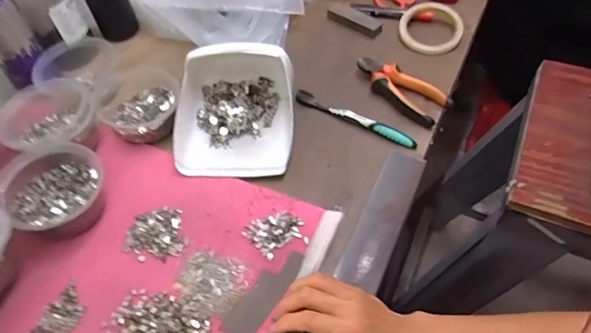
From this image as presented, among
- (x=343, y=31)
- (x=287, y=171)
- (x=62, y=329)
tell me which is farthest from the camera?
(x=343, y=31)

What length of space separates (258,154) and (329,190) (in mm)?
106

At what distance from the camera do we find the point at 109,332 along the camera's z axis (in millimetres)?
457

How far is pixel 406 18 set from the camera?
0.730 metres

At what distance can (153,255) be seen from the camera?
0.508 m

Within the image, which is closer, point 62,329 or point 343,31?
point 62,329

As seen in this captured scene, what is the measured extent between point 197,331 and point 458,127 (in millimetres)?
1312

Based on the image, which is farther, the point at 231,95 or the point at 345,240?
the point at 231,95

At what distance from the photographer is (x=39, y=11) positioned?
0.661 meters

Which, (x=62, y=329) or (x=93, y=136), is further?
(x=93, y=136)

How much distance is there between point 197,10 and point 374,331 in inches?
22.61

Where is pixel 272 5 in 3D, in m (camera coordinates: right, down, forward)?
(-0.037, -0.262, 0.743)

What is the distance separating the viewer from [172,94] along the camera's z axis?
2.024 feet

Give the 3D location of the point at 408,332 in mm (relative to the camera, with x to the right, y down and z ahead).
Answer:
(109, 161, 424)

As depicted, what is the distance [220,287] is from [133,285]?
0.318 feet

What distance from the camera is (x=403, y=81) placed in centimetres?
65.1

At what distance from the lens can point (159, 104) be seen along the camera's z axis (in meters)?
0.623

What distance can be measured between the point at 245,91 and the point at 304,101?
86 millimetres

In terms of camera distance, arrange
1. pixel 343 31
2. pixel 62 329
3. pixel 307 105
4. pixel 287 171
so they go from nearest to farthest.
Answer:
pixel 62 329, pixel 287 171, pixel 307 105, pixel 343 31

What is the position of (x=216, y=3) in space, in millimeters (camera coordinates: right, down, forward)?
(-131, -268, 750)

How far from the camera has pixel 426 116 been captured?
1.996 ft

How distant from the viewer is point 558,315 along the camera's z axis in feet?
1.441

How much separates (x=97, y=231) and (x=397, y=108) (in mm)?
422
